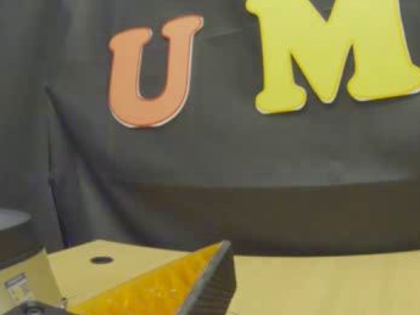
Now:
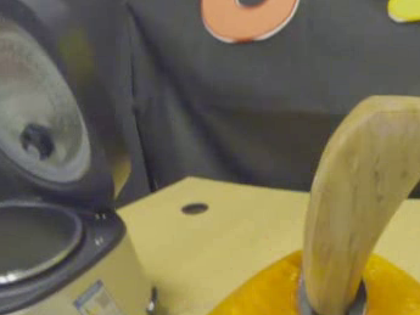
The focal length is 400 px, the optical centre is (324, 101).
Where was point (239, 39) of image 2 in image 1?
[139, 125]
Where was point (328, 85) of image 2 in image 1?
[210, 165]
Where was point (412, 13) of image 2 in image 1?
[274, 107]
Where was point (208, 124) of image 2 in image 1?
[114, 197]
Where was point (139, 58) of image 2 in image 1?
[56, 137]
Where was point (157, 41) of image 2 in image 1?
[72, 123]
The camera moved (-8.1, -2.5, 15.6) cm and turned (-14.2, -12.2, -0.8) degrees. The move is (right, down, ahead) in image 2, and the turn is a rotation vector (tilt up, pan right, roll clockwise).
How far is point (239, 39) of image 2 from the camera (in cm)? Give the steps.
Same point in image 1: (139, 125)
Lens distortion: too large to triangulate
Depth by eye ≈ 87.9 cm
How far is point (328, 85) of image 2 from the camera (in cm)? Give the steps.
Same point in image 1: (210, 165)
Lens distortion: too large to triangulate
Depth by eye ≈ 76.4 cm
